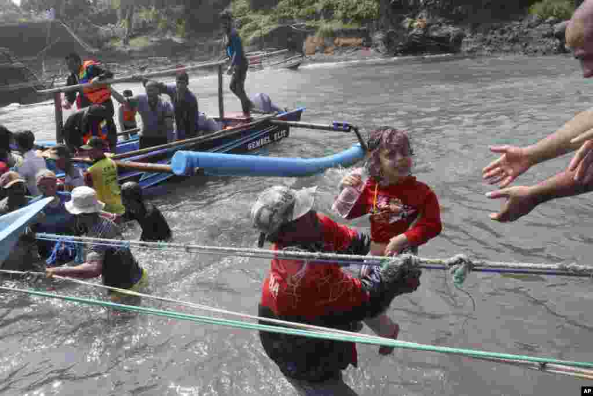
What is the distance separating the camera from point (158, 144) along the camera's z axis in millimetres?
9008

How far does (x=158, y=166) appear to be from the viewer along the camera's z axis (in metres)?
7.09

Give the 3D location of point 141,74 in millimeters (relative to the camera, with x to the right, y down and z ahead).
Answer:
(-2881, -2286, 8852)

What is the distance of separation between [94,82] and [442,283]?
20.8 ft

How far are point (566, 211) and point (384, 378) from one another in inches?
173

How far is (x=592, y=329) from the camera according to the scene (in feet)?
14.3

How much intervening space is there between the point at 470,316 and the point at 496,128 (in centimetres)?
840

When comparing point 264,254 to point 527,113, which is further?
point 527,113

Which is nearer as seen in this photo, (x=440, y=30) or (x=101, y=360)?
(x=101, y=360)

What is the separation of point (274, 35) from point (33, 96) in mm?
25218

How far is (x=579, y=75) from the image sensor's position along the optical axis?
18.5 metres

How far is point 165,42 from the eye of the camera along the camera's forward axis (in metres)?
57.5

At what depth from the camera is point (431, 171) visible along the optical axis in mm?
9125

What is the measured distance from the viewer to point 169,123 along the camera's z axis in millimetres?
9039

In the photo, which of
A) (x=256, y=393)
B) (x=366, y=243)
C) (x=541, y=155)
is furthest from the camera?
(x=256, y=393)

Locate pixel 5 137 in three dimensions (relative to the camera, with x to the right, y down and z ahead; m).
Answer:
(-4.33, -0.90, 7.11)

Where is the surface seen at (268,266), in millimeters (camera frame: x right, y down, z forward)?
(-350, 876, 6074)

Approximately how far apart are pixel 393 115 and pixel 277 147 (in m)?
5.02

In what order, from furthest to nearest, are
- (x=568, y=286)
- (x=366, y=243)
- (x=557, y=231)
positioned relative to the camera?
(x=557, y=231) > (x=568, y=286) > (x=366, y=243)

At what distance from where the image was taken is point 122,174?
7.86m

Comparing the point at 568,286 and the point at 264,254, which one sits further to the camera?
the point at 568,286

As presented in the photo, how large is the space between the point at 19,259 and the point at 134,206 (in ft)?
5.21

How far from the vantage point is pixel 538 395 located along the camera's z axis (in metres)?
3.66
